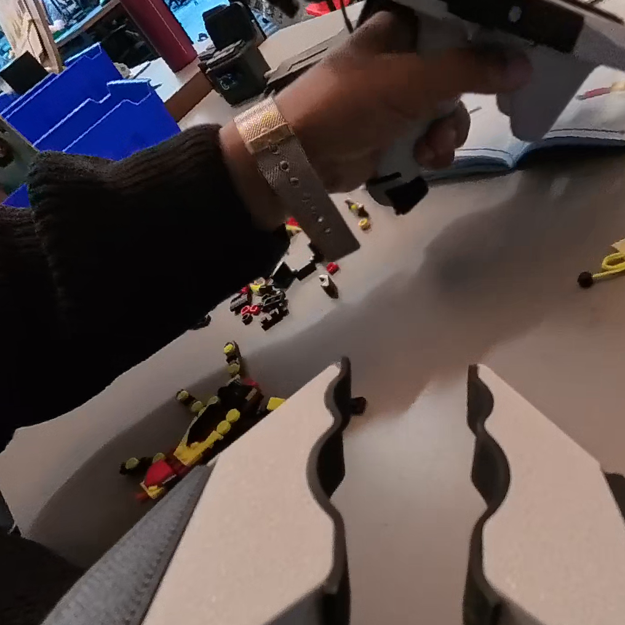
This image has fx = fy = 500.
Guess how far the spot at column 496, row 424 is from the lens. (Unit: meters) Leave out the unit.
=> 0.097
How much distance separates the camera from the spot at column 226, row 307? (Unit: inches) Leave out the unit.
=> 16.6
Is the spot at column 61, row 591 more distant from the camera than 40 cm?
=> No.
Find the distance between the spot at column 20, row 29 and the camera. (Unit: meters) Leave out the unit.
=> 1.373
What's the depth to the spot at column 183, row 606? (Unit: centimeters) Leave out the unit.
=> 6.6
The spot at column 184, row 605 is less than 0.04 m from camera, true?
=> No.
